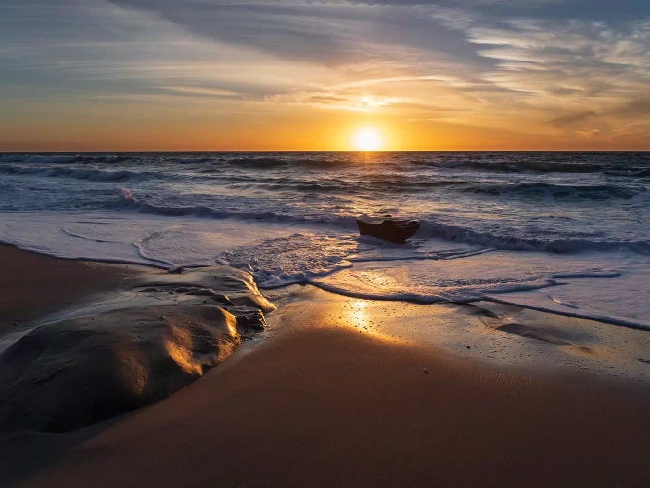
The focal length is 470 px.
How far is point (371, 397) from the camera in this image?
2996mm

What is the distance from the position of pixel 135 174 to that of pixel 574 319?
79.6 ft

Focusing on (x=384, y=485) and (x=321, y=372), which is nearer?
(x=384, y=485)

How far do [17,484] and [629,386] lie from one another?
363 centimetres

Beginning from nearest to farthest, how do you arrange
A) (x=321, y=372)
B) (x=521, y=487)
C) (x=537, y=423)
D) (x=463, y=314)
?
1. (x=521, y=487)
2. (x=537, y=423)
3. (x=321, y=372)
4. (x=463, y=314)

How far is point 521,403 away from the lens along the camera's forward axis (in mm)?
2934

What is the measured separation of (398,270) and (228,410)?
13.1ft

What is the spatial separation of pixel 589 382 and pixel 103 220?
10.3 metres

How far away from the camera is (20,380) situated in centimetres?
288

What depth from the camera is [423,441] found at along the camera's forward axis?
2532 mm

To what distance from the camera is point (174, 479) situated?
87.6 inches

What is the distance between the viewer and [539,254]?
773 cm

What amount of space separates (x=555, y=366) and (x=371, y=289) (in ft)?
7.86

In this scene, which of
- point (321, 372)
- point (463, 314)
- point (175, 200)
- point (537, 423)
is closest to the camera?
point (537, 423)

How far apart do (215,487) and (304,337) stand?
191 centimetres

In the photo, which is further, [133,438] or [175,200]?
[175,200]

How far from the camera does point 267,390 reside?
122 inches

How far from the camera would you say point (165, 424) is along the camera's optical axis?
2.68 m

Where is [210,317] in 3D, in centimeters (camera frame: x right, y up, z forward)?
(-96, -62, 398)

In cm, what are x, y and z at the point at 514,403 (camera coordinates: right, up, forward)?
(119, -100, 294)

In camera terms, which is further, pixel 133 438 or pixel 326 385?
pixel 326 385

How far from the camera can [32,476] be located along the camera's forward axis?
224 cm

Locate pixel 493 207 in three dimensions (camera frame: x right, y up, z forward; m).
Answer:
(4.99, 1.08, 13.83)
